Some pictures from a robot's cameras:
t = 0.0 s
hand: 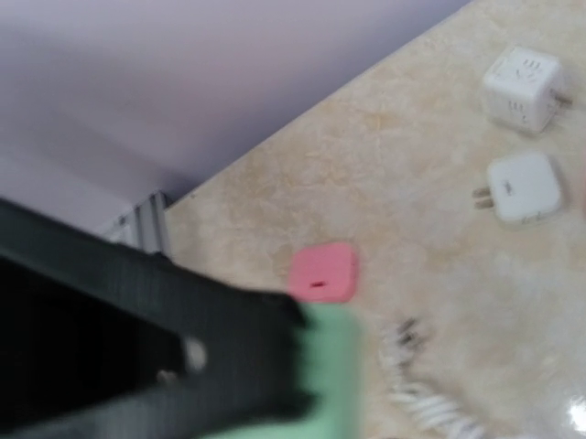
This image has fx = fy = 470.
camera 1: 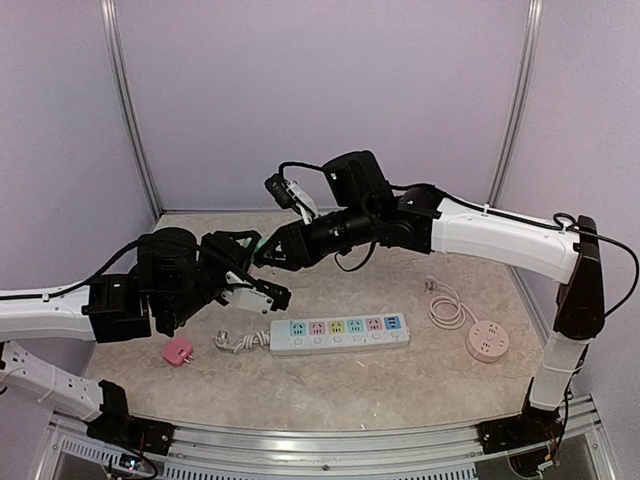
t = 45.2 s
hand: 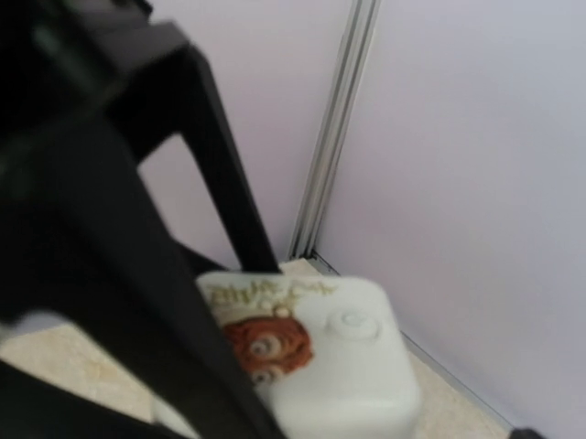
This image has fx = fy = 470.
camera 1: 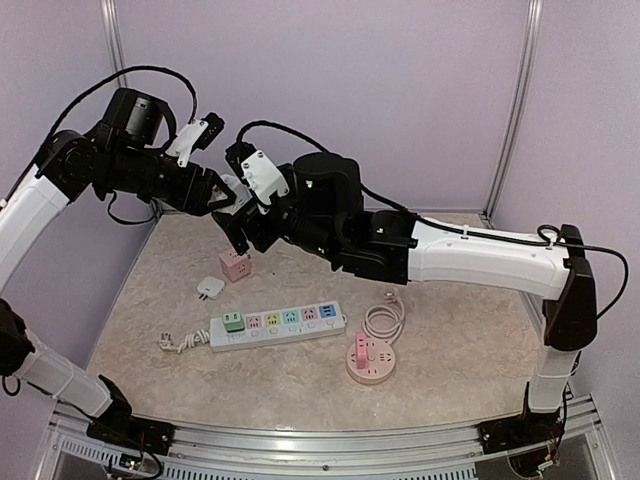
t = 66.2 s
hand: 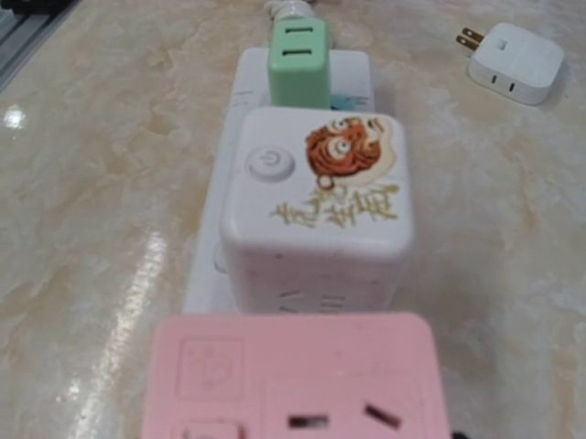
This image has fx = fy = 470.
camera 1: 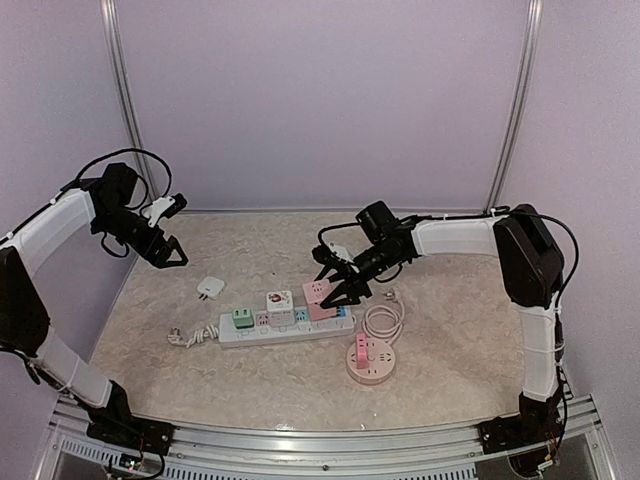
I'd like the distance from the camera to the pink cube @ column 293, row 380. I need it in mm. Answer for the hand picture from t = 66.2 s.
89
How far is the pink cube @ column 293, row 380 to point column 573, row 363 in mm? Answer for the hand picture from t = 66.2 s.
167
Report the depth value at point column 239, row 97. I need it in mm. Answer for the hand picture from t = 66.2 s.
245
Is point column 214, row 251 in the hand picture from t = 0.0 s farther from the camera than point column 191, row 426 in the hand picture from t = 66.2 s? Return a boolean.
true
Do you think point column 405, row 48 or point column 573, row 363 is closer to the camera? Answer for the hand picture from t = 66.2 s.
point column 573, row 363
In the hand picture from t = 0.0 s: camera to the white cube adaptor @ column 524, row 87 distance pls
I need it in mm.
381
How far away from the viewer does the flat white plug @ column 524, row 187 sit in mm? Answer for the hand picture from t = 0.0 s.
376
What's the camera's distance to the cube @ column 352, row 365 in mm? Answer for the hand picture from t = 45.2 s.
95
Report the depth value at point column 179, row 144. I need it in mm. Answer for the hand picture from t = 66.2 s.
268
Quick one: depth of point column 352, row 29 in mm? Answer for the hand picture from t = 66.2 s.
330
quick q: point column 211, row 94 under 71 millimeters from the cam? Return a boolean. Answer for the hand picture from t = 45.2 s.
false
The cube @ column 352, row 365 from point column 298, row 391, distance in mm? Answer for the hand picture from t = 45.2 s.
14
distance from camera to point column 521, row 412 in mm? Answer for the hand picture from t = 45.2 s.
579
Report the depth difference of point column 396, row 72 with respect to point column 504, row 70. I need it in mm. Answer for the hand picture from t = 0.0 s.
157
